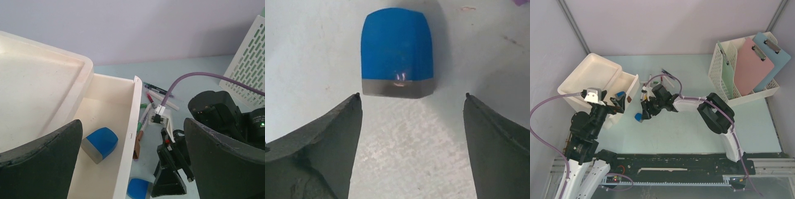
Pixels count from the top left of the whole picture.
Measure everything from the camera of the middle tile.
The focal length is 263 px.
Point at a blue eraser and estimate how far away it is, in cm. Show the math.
Position in the image: (396, 48)
Edge pixels: (395, 7), (398, 97)
Apparent size = √((398 − 395)² + (97 − 7)²) = 90 px
Actual size ≈ 5.2 cm
Depth = focal length × actual size ÷ apparent size = 263 × 5.2 ÷ 90 = 15.2 cm
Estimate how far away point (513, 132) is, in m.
0.09
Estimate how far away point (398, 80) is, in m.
0.15
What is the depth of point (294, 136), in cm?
8.7
